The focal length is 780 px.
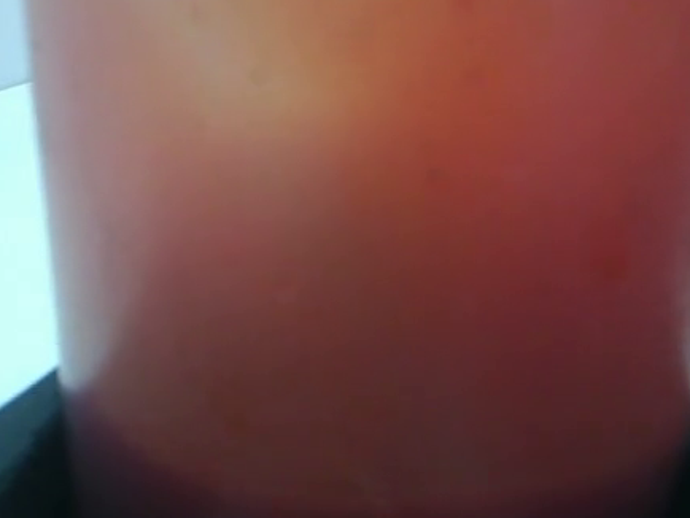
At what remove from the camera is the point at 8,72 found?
1.519 feet

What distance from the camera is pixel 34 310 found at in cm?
31.6

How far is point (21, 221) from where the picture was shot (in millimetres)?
370

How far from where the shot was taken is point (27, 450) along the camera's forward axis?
8.4 cm

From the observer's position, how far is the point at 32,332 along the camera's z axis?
306 mm

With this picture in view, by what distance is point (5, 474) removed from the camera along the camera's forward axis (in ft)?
0.26

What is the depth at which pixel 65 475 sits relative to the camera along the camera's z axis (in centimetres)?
9.2

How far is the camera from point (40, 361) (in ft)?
0.96

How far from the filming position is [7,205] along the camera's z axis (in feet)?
1.25
